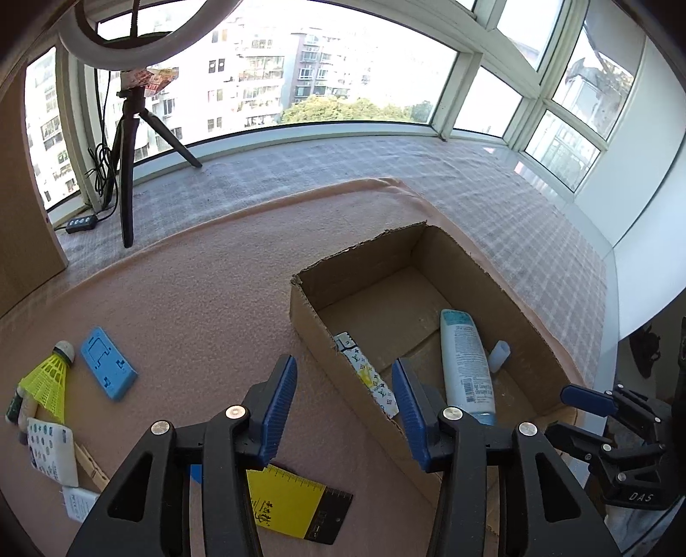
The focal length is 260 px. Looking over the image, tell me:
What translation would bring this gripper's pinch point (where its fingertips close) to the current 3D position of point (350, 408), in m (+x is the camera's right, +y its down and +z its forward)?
(0.005, 0.060, 0.070)

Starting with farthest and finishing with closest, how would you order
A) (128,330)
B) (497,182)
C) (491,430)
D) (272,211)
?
(497,182), (272,211), (128,330), (491,430)

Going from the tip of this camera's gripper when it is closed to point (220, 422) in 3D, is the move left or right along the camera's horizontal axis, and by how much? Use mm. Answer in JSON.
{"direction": "left", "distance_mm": 40}

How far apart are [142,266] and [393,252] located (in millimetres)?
277

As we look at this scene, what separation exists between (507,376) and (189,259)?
1.209 feet

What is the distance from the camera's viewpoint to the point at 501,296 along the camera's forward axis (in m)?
0.23

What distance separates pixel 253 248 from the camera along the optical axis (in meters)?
0.28

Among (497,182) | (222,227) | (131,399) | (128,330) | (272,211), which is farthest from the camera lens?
(497,182)

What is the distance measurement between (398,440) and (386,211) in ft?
1.01

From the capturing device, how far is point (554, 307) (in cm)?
34.3

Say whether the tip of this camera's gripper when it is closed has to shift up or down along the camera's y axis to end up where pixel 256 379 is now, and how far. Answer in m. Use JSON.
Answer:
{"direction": "down", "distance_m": 0.037}

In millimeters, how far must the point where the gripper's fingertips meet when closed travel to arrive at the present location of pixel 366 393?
35

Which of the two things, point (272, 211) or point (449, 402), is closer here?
point (449, 402)

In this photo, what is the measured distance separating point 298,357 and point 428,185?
1.338 ft

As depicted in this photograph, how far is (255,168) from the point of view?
0.38 metres

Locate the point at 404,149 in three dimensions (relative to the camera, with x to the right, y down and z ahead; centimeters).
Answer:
(14.3, -34.0, 55.2)

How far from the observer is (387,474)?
0.567 feet

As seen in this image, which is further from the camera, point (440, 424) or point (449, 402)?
point (449, 402)

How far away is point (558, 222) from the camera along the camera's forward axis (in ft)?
1.95

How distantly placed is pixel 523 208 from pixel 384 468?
2.212 feet

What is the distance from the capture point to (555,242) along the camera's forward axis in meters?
0.49

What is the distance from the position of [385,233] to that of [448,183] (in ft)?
1.20

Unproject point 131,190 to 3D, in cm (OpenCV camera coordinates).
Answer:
(-25.9, -12.5, 22.4)

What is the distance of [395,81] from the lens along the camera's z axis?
500 mm

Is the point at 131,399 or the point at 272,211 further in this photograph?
the point at 272,211

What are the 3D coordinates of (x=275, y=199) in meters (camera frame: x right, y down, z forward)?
(-0.092, -0.123, 0.326)

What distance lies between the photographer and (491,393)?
0.19 metres
